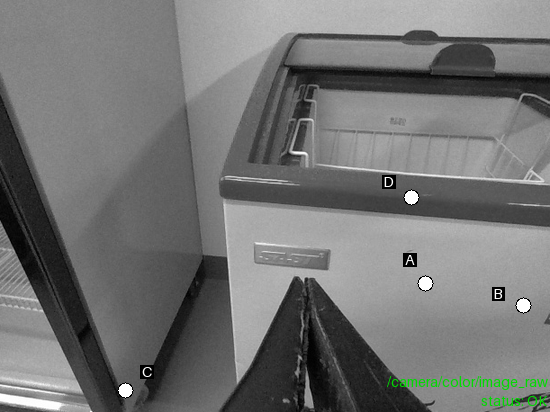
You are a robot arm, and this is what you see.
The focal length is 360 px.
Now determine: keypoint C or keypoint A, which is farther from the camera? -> Keypoint C
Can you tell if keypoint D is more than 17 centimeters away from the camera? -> Yes
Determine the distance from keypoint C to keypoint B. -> 75.6 centimeters
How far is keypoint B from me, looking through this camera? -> 33.6 centimeters
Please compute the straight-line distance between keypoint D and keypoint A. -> 10.0 centimeters
